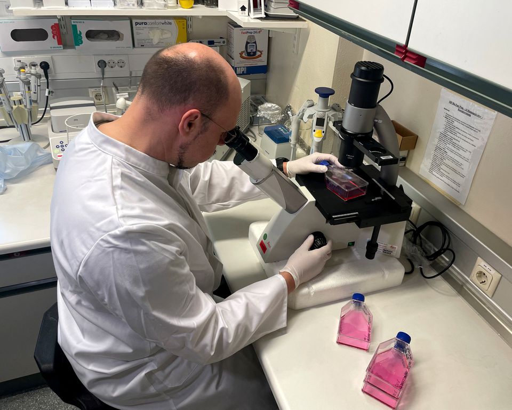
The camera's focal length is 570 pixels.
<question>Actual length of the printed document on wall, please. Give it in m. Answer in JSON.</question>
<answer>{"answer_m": 0.27}</answer>
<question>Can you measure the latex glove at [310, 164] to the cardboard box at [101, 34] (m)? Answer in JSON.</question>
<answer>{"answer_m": 1.20}</answer>
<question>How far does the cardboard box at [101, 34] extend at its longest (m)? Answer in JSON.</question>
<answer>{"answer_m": 0.23}</answer>
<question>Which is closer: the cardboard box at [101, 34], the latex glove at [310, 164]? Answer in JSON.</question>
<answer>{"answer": "latex glove"}</answer>
